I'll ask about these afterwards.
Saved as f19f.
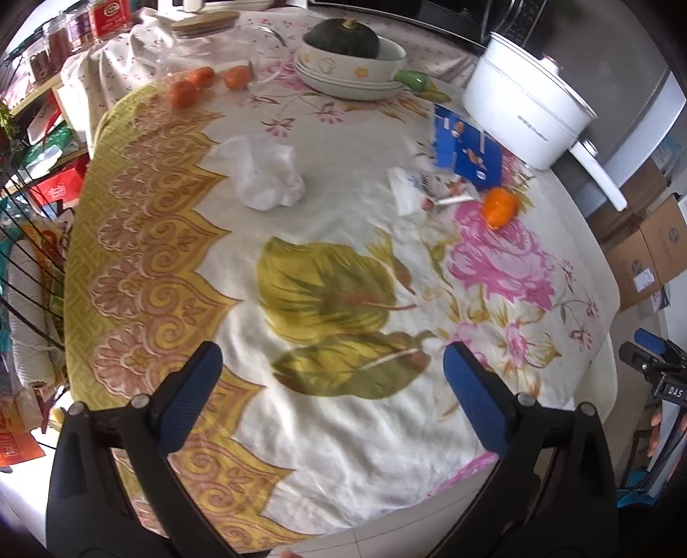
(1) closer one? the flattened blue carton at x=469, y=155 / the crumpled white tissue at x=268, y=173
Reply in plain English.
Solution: It looks like the crumpled white tissue is nearer.
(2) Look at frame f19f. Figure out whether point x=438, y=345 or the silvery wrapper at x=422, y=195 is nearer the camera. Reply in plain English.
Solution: Point x=438, y=345 is in front.
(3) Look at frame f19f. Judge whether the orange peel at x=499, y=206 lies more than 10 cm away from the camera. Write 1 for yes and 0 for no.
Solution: 1
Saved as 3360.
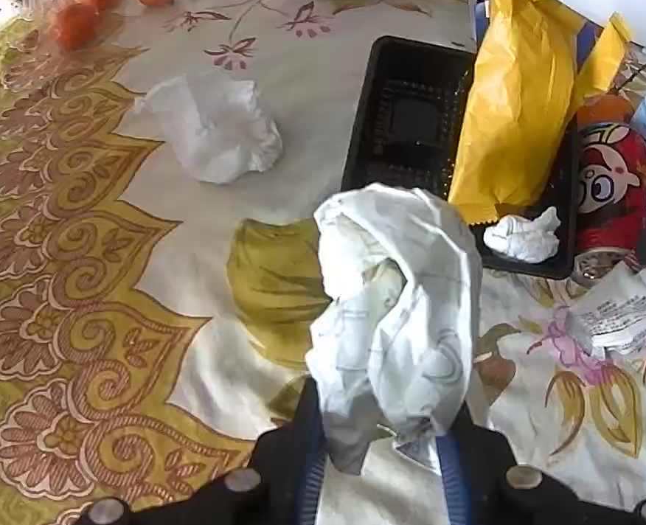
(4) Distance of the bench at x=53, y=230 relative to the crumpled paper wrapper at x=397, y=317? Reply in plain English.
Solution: approx 21.6 cm
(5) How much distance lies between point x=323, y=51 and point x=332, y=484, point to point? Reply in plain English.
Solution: 27.8 cm
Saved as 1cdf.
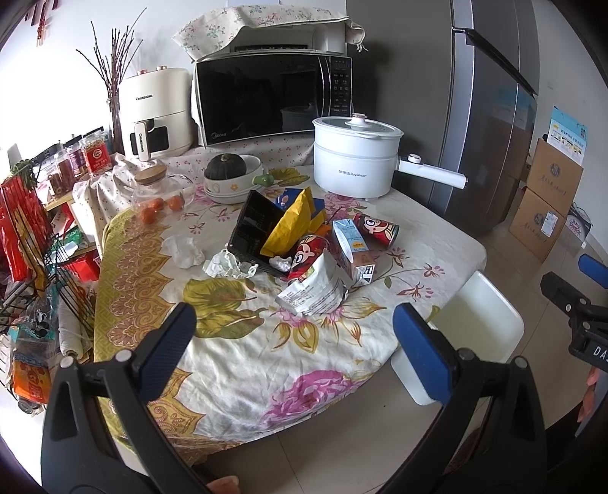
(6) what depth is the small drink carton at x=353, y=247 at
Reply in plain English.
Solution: 34.7 cm, roughly.
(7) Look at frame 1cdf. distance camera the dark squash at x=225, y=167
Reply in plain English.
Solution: Somewhere near 50.9 cm.
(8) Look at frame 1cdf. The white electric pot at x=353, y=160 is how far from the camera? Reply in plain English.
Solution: 49.1 cm.
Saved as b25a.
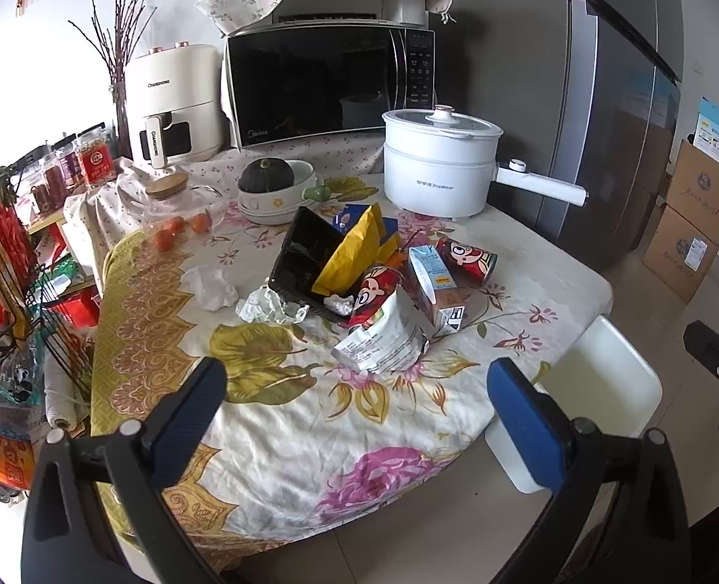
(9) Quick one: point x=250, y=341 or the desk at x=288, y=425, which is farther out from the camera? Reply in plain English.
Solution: The more distant is point x=250, y=341.
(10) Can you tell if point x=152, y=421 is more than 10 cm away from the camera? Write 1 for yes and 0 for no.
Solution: 0
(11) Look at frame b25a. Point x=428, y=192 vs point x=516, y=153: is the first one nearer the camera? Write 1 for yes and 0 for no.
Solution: 1
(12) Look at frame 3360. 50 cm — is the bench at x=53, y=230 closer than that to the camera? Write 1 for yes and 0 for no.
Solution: 1
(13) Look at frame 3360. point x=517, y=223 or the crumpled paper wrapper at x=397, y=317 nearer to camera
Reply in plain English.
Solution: The crumpled paper wrapper at x=397, y=317.
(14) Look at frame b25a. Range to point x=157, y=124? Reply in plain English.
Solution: Point x=157, y=124 sits about 45.2 cm away.
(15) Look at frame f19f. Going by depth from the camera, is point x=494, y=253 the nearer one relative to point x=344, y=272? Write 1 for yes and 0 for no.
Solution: 0
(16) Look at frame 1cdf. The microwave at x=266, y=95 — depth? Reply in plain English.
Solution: 53.8 cm.
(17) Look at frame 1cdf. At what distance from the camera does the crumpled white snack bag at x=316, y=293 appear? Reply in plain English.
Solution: I'd estimate 29.8 cm.
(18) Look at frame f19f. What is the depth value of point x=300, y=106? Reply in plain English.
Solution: Estimated at 28.6 cm.
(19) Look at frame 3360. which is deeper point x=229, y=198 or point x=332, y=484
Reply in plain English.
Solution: That would be point x=229, y=198.
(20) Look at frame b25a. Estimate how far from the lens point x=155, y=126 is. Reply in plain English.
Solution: It's about 45.3 cm away.
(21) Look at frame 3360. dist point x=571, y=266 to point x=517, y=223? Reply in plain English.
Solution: 3.4 cm
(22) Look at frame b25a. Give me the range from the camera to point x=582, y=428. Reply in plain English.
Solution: Roughly 6.6 cm.
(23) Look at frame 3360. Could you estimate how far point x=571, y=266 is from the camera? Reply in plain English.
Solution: It's about 18.8 cm away.
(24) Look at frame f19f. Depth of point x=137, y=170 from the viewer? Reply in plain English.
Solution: Close to 20.5 cm.
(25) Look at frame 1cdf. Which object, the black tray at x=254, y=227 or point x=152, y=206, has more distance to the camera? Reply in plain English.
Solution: It's point x=152, y=206.
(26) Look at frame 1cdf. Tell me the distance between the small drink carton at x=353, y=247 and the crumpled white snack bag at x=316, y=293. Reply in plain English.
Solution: It comes to 9.9 cm.
